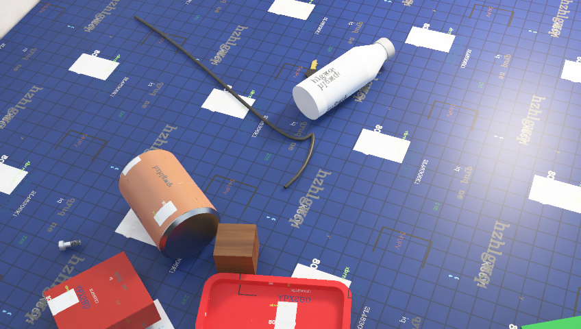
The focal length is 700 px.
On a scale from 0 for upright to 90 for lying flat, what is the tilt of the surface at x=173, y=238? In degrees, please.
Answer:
0
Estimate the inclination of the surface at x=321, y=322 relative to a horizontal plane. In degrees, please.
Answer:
0
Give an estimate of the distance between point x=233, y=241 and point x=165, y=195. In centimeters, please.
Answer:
9
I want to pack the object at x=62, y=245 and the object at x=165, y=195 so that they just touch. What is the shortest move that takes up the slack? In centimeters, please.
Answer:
7
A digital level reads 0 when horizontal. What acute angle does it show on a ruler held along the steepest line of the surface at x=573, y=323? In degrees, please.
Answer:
0
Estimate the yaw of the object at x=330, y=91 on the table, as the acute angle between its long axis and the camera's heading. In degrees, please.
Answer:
52
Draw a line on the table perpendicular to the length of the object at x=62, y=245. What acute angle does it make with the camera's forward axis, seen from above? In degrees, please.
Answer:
11
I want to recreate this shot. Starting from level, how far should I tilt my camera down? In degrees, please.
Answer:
50
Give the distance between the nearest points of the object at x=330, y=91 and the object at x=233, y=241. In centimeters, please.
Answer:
19
